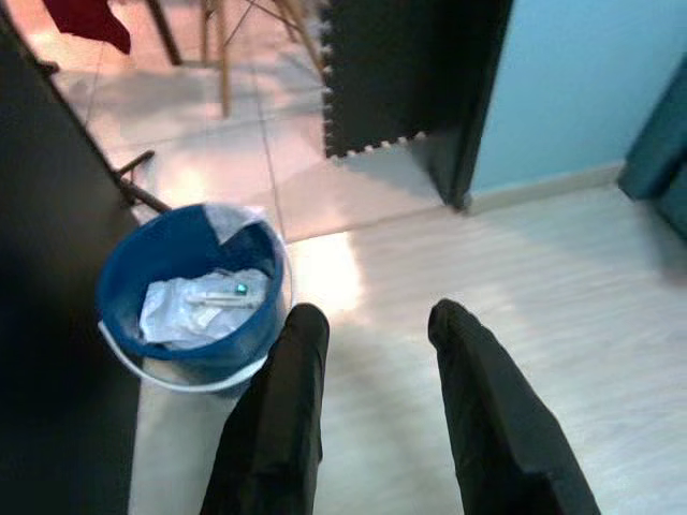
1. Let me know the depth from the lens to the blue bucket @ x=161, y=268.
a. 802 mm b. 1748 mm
a. 802 mm
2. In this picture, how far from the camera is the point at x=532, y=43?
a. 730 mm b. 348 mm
a. 730 mm
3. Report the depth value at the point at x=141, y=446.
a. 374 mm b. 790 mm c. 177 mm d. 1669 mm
b. 790 mm
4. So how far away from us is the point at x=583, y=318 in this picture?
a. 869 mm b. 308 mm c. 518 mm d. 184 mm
a. 869 mm
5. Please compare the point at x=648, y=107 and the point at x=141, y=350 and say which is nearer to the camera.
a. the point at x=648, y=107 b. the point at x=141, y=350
b. the point at x=141, y=350
